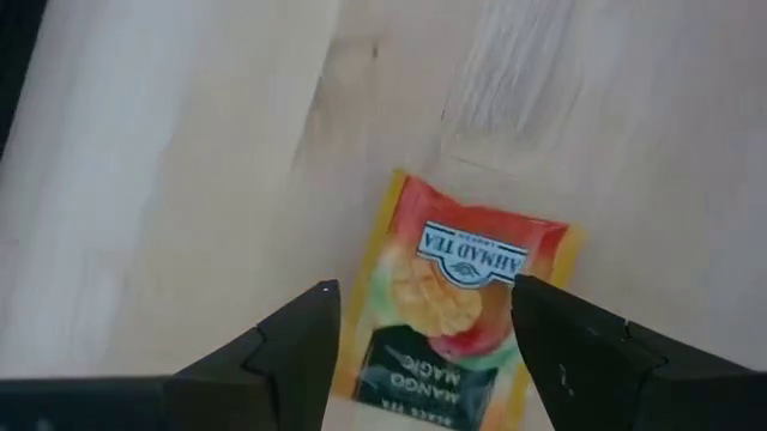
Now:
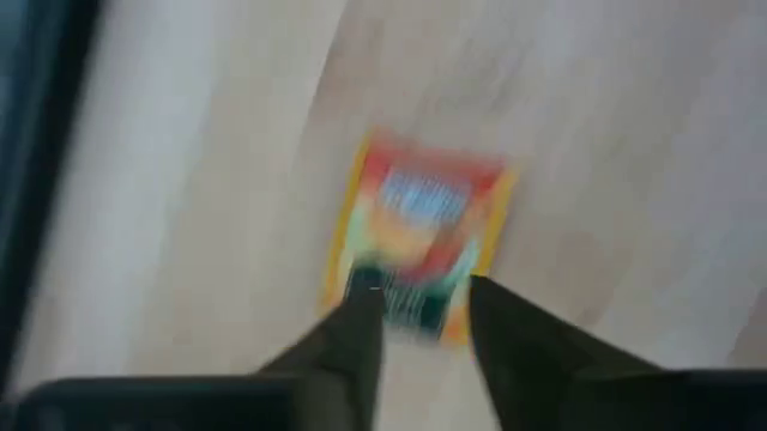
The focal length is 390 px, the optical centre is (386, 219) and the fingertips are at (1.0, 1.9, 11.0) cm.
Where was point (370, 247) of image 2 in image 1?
[396, 315]
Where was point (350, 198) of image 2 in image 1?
[372, 251]
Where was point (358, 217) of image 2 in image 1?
[382, 275]
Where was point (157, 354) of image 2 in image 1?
out of view
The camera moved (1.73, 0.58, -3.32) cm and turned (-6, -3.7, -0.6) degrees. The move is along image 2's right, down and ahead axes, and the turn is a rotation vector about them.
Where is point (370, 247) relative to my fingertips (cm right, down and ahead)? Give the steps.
Same point in image 1: (396, 315)
Lens distortion: small
With the camera's turn undone = (396, 315) rotated by (6, 3.7, 0.6) degrees = (420, 273)
Shift in x = 420 - 370 = 50 px
Pixels from centre = 420 - 386 = 34 px
Depth = (focal length * move right - pixels from centre * move ahead) / shift = (390 * 1.73 - 34 * (-3.32)) / 50 = (674.7 - (-112.88)) / 50 = 787.58 / 50 = 15.8 cm
Right of the camera = (x - centre x) * depth / focal length = (370 - 386) * 15.8 / 390 = -0.6 cm
Down from the camera = (y - centre y) * depth / focal length = (247 - 219) * 15.8 / 390 = 1.1 cm
From the fingertips = (right, down, depth) - fingertips = (-0.6, 1.1, 15.8) - (1.0, 1.9, 11.0) = (-1.6, -0.8, 4.8) cm
Would closing now pinch that exact spot? no
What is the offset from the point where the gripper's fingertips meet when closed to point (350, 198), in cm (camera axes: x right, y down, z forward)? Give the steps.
Same point in image 1: (372, 251)
Lens distortion: small
With the camera's turn undone = (372, 251) rotated by (6, 3.7, 0.6) degrees = (397, 210)
Shift in x = 397 - 350 = 47 px
Pixels from centre = 397 - 386 = 11 px
Depth = (focal length * move right - pixels from centre * move ahead) / shift = (390 * 1.73 - 11 * (-3.32)) / 47 = (674.7 - (-36.52)) / 47 = 711.22 / 47 = 15.1 cm
Right of the camera = (x - centre x) * depth / focal length = (350 - 386) * 15.1 / 390 = -1.4 cm
Down from the camera = (y - centre y) * depth / focal length = (198 - 219) * 15.1 / 390 = -0.8 cm
From the fingertips = (right, down, depth) - fingertips = (-1.4, -0.8, 15.1) - (1.0, 1.9, 11.0) = (-2.4, -2.7, 4.1) cm
Would closing now pinch that exact spot? no
